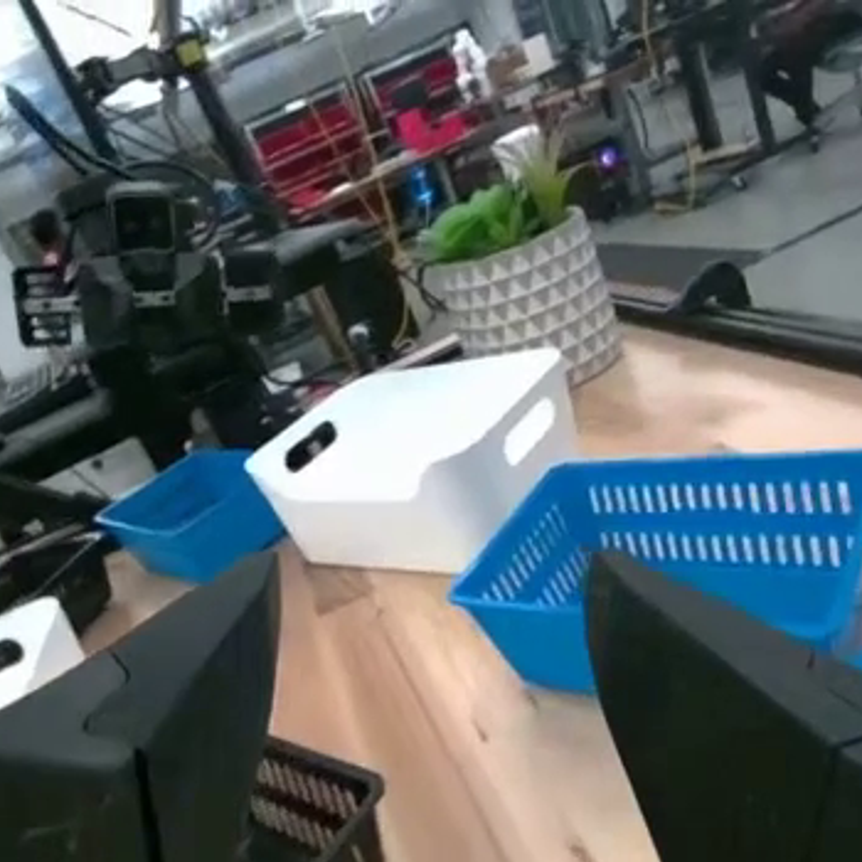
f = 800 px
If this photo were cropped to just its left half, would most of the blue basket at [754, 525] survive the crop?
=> no
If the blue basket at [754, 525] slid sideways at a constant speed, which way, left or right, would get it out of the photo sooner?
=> right
